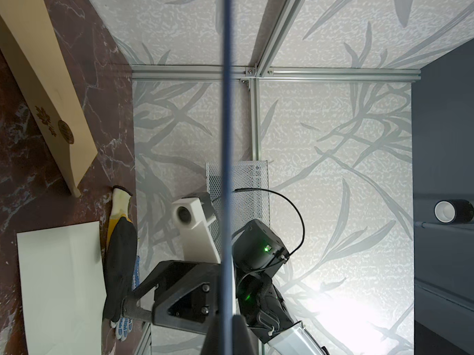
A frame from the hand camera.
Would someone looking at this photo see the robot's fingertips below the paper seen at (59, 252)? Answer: yep
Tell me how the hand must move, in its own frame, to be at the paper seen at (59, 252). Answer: left: 221 mm, down: 114 mm, forward: 179 mm
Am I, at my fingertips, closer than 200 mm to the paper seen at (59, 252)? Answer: nope
